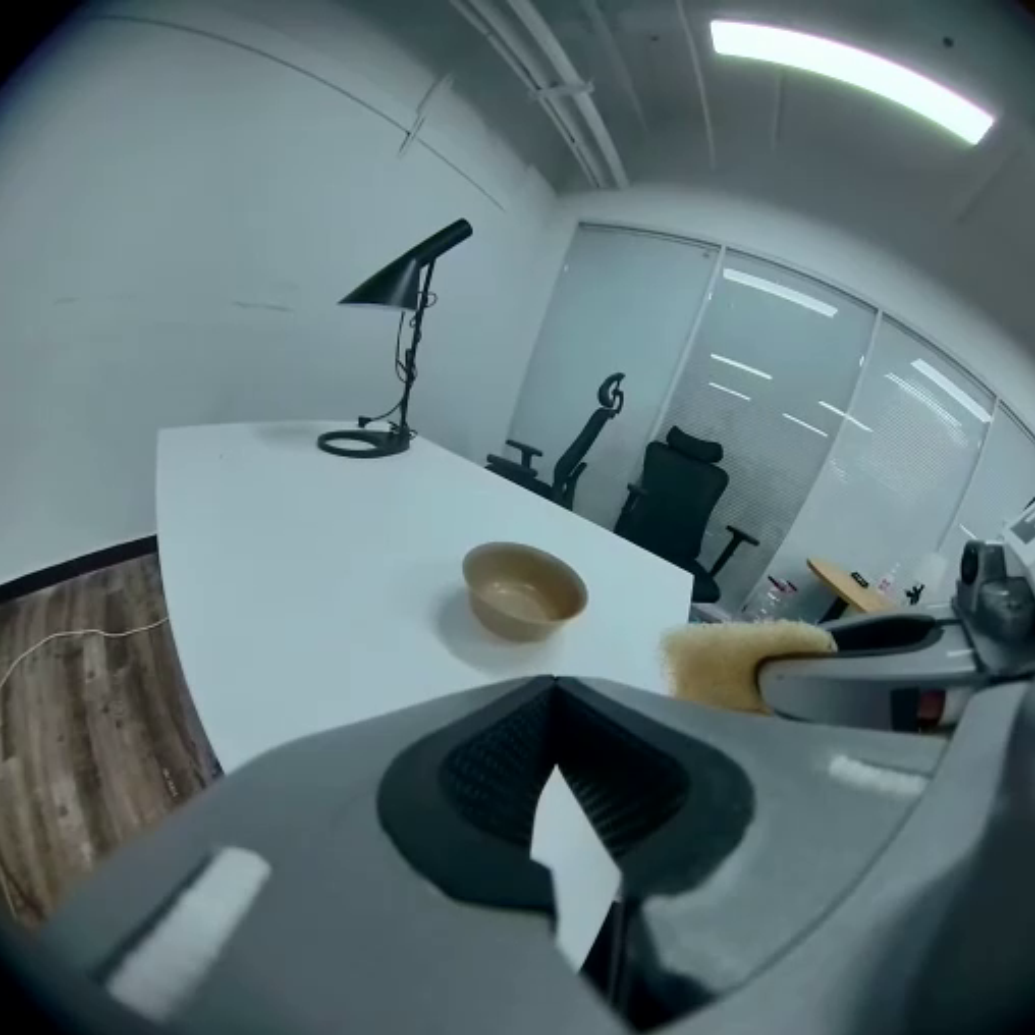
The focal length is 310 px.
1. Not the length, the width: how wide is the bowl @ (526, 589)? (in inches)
4.2 inches.
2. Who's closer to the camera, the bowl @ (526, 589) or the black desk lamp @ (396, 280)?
The bowl.
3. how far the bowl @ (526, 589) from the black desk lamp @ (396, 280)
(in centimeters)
59.1 centimeters.
